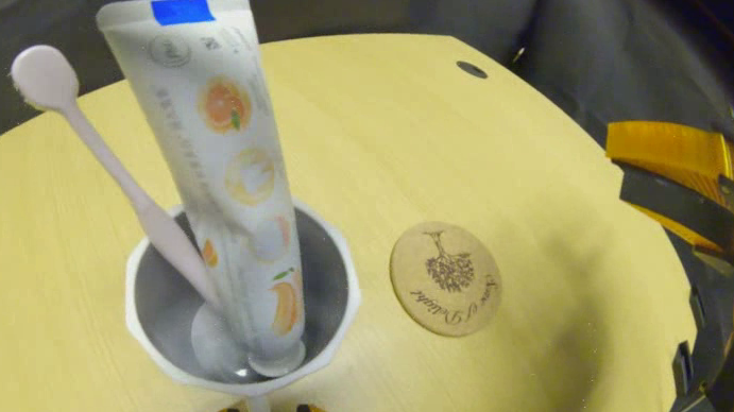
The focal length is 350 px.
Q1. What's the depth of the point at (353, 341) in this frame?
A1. 213 millimeters

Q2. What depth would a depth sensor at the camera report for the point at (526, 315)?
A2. 269 millimeters

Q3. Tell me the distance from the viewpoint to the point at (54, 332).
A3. 143 millimeters

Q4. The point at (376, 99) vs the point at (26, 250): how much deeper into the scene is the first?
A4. 226 millimeters

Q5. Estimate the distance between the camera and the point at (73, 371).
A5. 133 millimeters

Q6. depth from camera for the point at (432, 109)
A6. 412 millimeters

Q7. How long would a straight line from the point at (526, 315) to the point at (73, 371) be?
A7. 368 millimeters

